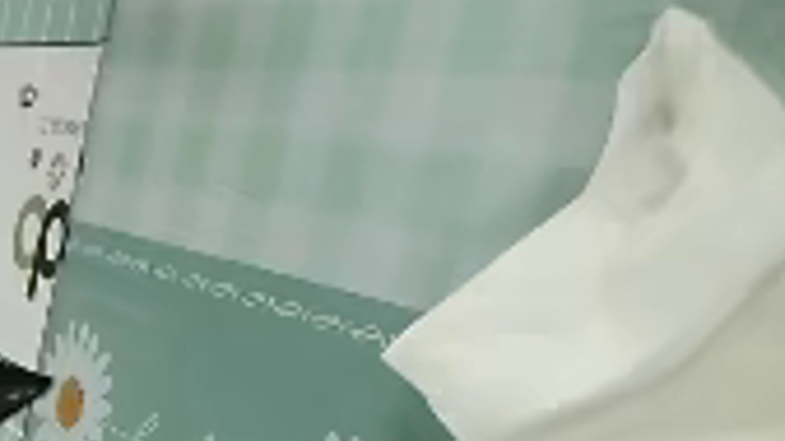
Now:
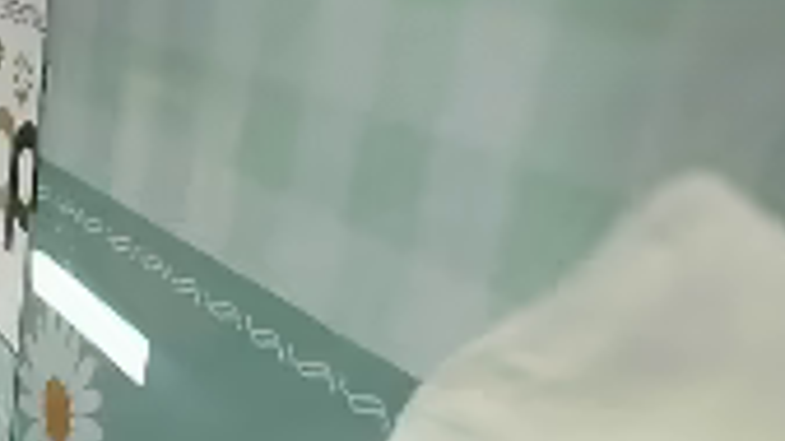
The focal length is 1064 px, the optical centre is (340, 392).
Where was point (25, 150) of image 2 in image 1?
[55, 222]
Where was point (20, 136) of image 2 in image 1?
[52, 211]
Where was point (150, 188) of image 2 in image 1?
[168, 220]
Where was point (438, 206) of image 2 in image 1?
[375, 185]
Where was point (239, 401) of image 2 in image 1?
[231, 347]
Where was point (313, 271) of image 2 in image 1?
[290, 244]
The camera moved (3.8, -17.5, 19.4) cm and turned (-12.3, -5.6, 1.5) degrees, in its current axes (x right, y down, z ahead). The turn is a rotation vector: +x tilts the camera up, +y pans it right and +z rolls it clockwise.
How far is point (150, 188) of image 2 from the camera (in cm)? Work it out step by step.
Same point in image 1: (168, 220)
Lens distortion: small
Without the rotation = (168, 220) rotated by (12.3, 5.6, -1.5) degrees = (259, -20)
Disparity in y = -20 − 188 = -208 px
Pixels from centre = -20 − 392 = -412 px
Depth = (focal length × move down − pixels from centre × move ahead) / disparity = (1064 × (-17.5) − (-412) × 19.4) / (-208) = (-18620 − (-7992.8)) / (-208) = -10627.2 / (-208) = 51.1 cm
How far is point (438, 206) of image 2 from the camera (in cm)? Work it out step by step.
Same point in image 1: (375, 185)
Lens distortion: small
Without the rotation = (375, 185) rotated by (12.3, 5.6, -1.5) degrees = (477, -72)
Disparity in y = -72 − 206 = -278 px
Pixels from centre = -72 − 392 = -464 px
Depth = (focal length × move down − pixels from centre × move ahead) / disparity = (1064 × (-17.5) − (-464) × 19.4) / (-278) = (-18620 − (-9001.6)) / (-278) = -9618.4 / (-278) = 34.6 cm
